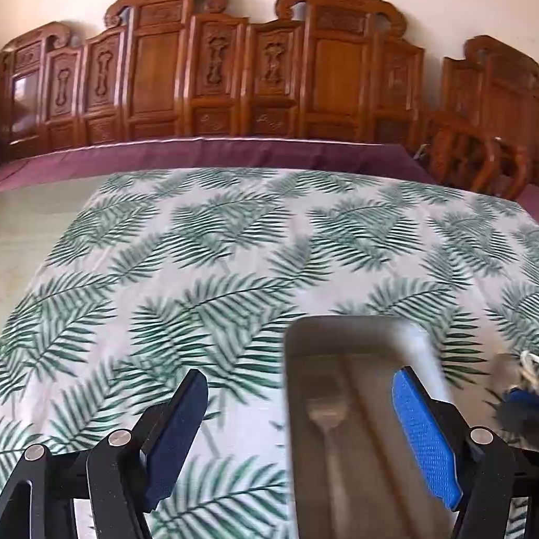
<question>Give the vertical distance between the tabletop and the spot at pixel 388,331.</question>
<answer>Approx. 4.0 cm</answer>
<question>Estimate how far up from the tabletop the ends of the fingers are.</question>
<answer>Approx. 12.8 cm</answer>
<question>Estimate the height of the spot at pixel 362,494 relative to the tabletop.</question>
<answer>Approx. 0.0 cm</answer>
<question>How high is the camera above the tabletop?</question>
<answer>Approx. 24.2 cm</answer>
